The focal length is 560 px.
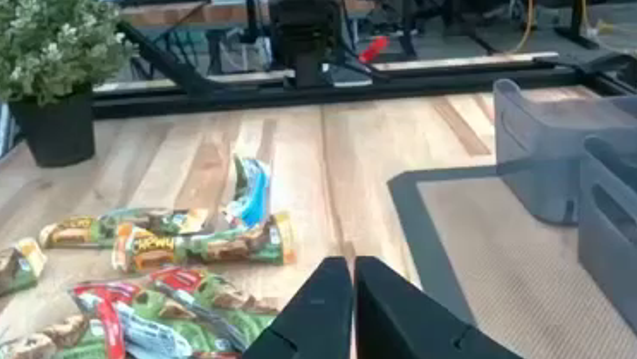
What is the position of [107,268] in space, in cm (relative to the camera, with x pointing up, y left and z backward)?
(-6.6, 15.7, -41.0)

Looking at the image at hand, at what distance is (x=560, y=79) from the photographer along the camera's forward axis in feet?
2.445

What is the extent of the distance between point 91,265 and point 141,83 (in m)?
0.452

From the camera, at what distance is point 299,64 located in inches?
28.89

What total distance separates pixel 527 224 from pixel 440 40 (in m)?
4.330

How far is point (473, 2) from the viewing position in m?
4.197

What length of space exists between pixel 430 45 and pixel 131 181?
13.602 ft

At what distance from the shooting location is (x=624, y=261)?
0.320 meters

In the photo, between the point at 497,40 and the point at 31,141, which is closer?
the point at 31,141

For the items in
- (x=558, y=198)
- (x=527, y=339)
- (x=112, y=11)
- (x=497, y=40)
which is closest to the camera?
(x=527, y=339)

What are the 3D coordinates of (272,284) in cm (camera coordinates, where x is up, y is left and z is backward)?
(-7.2, 3.2, -38.4)

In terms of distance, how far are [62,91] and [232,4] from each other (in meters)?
1.218

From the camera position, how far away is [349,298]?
3.37 inches

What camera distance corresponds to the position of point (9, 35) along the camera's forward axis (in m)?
0.490

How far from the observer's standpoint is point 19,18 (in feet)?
1.610

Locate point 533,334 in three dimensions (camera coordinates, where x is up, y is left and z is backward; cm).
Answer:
(-9.0, -12.4, -32.4)

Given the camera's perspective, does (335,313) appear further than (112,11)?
No

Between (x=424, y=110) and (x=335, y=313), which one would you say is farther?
(x=424, y=110)

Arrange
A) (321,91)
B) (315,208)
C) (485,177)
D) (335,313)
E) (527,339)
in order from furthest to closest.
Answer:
(321,91)
(485,177)
(315,208)
(527,339)
(335,313)

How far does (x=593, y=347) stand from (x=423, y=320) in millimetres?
281

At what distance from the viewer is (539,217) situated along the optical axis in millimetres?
439

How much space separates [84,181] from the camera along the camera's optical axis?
559 mm

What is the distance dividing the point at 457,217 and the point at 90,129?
40.4 cm
